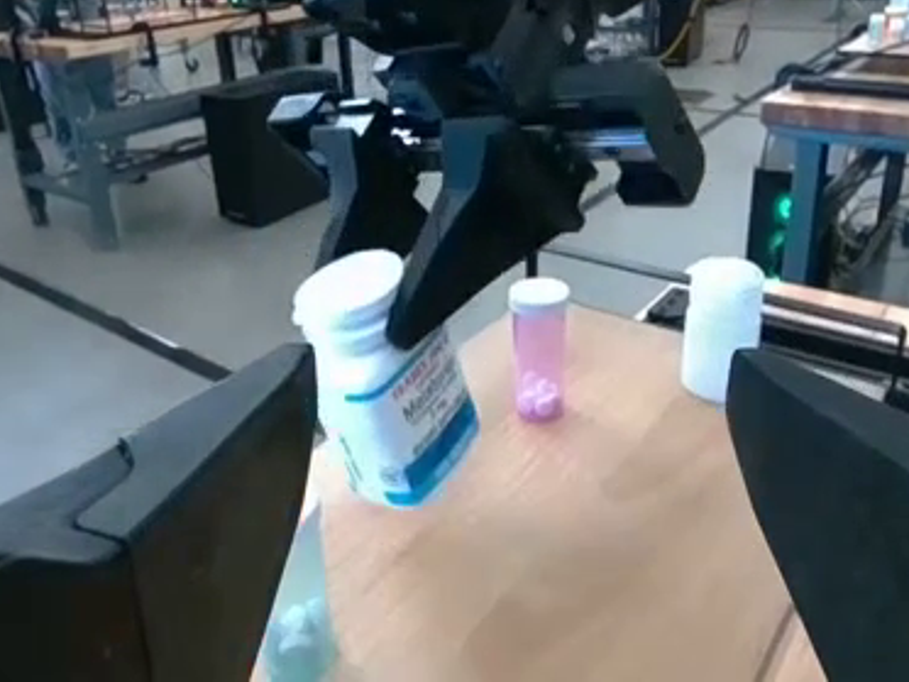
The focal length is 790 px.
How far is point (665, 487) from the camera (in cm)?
31.1
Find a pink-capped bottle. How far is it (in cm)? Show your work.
Location: (541, 294)
Opposite edges: (538, 279), (538, 421)
Size in pixels = 421 - 279 = 142 px
True size ~ 6.5 cm
Depth = focal length * true size / size in pixels = 790 * 6.5 / 142 = 36.2 cm
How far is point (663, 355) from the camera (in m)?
0.400
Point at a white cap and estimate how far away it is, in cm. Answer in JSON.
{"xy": [345, 294], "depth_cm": 26.7}
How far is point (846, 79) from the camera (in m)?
1.686
